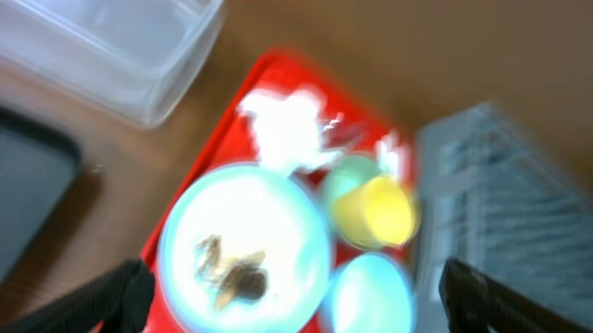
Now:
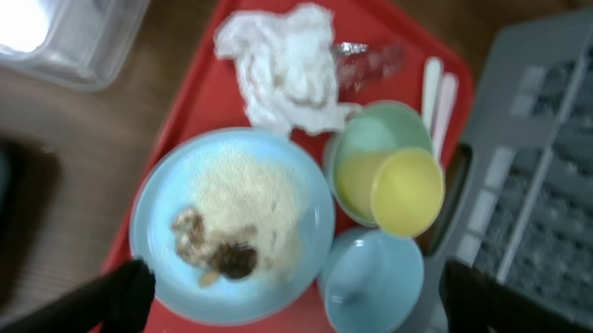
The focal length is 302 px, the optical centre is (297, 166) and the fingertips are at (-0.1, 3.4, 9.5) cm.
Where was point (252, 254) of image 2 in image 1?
[262, 278]
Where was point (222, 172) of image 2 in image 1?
[239, 199]
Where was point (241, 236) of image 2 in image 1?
[252, 258]
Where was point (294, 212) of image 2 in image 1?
[297, 241]
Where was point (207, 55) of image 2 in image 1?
[232, 113]
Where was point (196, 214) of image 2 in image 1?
[215, 235]
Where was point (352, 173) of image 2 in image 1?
[342, 205]
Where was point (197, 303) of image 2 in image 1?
[213, 326]
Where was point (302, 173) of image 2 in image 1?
[302, 207]
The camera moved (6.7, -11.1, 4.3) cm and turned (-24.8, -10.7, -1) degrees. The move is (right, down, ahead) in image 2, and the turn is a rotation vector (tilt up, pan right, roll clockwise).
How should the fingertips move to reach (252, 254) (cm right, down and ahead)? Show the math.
Same point in image 1: (262, 278)
Lens distortion: small
With the camera's turn undone = (262, 278) rotated by (24.8, 10.7, 1) degrees = (319, 142)
Disparity in y = 142 - 254 = -112 px
Pixels from centre = 142 - 166 = -24 px
Depth = (focal length * move down - pixels from centre * move ahead) / disparity = (302 * (-11.1) - (-24) * 4.3) / (-112) = (-3352.2 - (-103.2)) / (-112) = -3249 / (-112) = 29.0 cm
Right of the camera = (x - centre x) * depth / focal length = (252 - 297) * 29.0 / 302 = -4.3 cm
Down from the camera = (y - centre y) * depth / focal length = (254 - 166) * 29.0 / 302 = 8.5 cm
From the fingertips = (right, down, depth) - fingertips = (-4.3, 8.5, 29.0) - (-0.1, 3.4, 9.5) = (-4.2, 5.1, 19.5) cm
Between the fingers? no
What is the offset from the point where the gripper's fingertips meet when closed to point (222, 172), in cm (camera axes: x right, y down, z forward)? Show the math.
Same point in image 1: (239, 199)
Lens distortion: small
With the camera's turn undone = (239, 199) rotated by (24.8, 10.7, 1) degrees = (296, 64)
Disparity in y = 64 - 172 = -108 px
Pixels from centre = 64 - 166 = -102 px
Depth = (focal length * move down - pixels from centre * move ahead) / disparity = (302 * (-11.1) - (-102) * 4.3) / (-108) = (-3352.2 - (-438.6)) / (-108) = -2913.6 / (-108) = 27.0 cm
Right of the camera = (x - centre x) * depth / focal length = (222 - 297) * 27.0 / 302 = -6.7 cm
Down from the camera = (y - centre y) * depth / focal length = (172 - 166) * 27.0 / 302 = 0.5 cm
From the fingertips = (right, down, depth) - fingertips = (-6.7, 0.5, 27.0) - (-0.1, 3.4, 9.5) = (-6.6, -2.9, 17.5) cm
Between the fingers? no
